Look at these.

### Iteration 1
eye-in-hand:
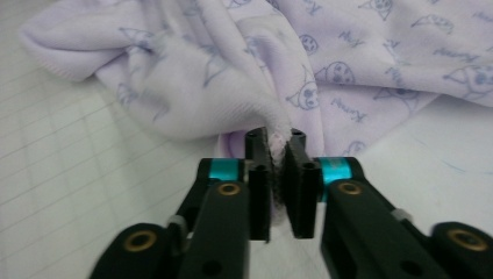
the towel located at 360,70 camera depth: 7 inches
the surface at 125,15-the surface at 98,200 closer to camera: the surface at 98,200

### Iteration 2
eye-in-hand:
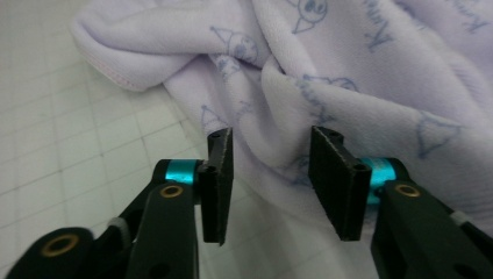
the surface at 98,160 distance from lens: 6 inches
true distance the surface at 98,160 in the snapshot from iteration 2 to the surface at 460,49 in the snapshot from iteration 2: 9 inches
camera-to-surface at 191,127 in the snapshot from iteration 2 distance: 6 inches
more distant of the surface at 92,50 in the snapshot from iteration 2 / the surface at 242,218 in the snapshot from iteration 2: the surface at 92,50 in the snapshot from iteration 2
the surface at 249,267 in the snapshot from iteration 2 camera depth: 5 inches
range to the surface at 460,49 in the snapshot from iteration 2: 6 inches
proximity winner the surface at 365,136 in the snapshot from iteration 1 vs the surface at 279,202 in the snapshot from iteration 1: the surface at 279,202 in the snapshot from iteration 1
